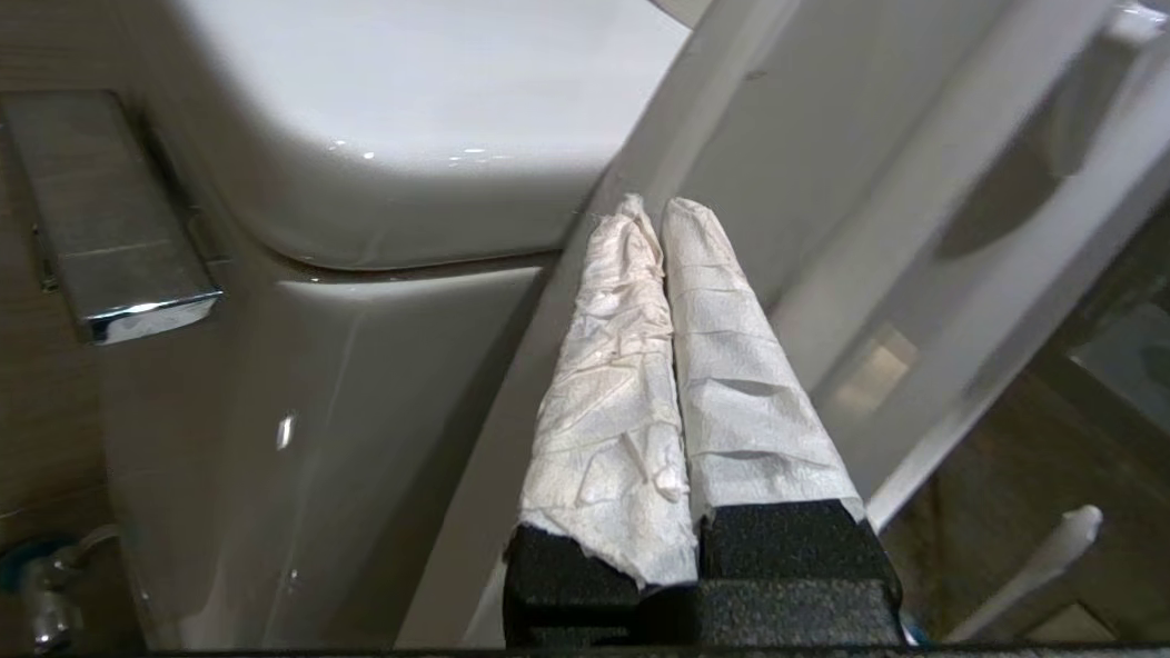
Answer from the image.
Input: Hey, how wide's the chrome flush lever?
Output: 1.1 in.
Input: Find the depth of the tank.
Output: 6.0 in.
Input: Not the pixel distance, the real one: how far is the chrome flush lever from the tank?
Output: 2.5 in.
